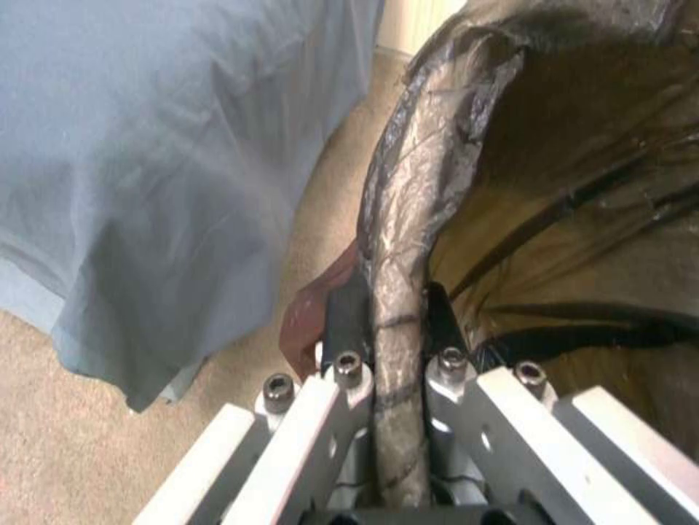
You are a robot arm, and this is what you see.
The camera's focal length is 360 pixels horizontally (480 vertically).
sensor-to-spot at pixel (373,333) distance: 11 centimeters
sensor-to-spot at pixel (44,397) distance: 42 centimeters
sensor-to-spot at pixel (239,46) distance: 24 centimeters
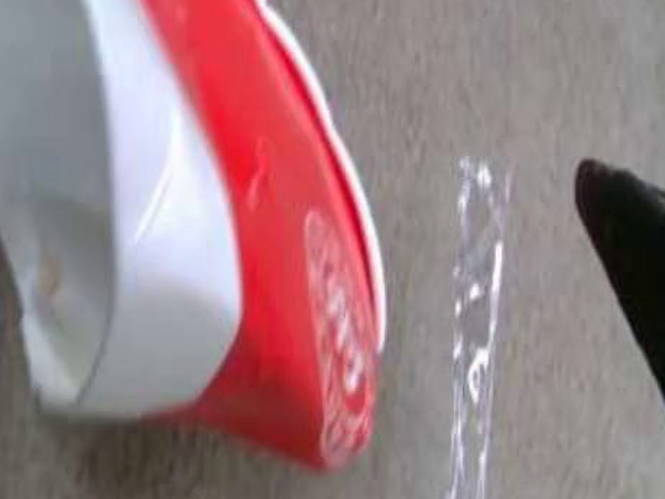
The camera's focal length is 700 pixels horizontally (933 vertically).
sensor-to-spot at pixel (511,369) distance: 24 centimeters
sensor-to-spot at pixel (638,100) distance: 30 centimeters
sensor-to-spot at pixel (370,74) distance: 22 centimeters
